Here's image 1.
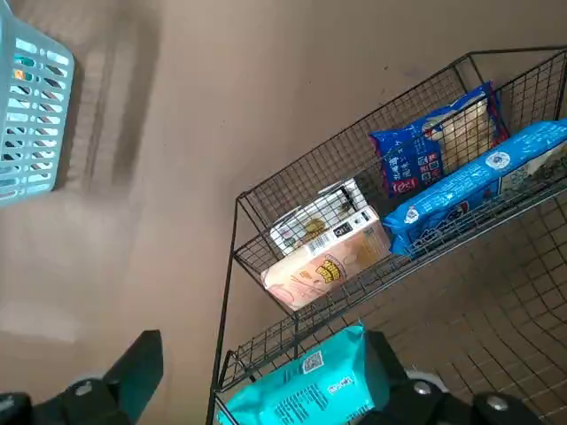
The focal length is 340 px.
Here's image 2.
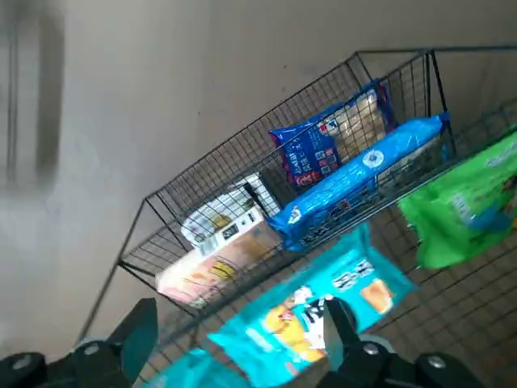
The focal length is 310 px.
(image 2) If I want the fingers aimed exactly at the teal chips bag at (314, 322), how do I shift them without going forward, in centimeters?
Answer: Right 4.1 centimetres / down 2.3 centimetres
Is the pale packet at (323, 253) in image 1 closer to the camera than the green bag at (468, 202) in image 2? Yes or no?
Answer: No
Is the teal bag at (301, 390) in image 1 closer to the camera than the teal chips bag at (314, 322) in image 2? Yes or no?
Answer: No
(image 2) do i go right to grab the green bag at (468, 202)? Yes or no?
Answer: Yes
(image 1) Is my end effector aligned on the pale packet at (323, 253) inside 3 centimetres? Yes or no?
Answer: No
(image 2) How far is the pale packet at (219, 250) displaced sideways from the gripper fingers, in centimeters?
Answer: Left 3.9 centimetres
